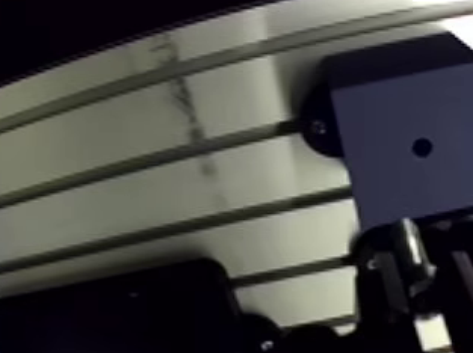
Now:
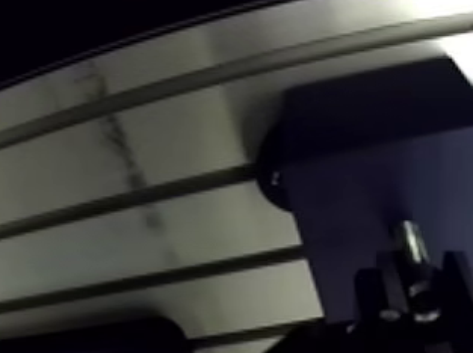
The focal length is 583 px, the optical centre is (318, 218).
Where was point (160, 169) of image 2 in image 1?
[218, 124]
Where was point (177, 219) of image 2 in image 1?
[229, 167]
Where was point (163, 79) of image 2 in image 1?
[226, 49]
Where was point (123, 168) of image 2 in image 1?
[186, 123]
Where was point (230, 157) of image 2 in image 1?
[277, 113]
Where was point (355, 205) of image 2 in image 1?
[386, 134]
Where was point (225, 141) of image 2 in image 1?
[274, 100]
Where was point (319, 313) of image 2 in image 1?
[344, 252]
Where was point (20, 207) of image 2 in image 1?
[90, 159]
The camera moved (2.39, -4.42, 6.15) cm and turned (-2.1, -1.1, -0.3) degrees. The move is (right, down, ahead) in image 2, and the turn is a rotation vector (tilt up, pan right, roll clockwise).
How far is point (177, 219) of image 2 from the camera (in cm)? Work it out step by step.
In image 1: (229, 167)
Lens distortion: small
With the camera's turn undone = (229, 167) rotated by (2.1, 1.1, 0.3) degrees = (240, 145)
Disparity in y = 145 − 219 = -74 px
Pixels from centre = 145 − 218 = -73 px
Depth = (focal length × move down − pixels from centre × move ahead) / disparity = (583 × (-4.42) − (-73) × 6.15) / (-74) = (-2576.86 − (-448.95)) / (-74) = -2127.91 / (-74) = 28.8 cm
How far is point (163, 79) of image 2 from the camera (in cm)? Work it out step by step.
In image 1: (226, 49)
Lens distortion: too large to triangulate
Depth by eye ≈ 24.7 cm
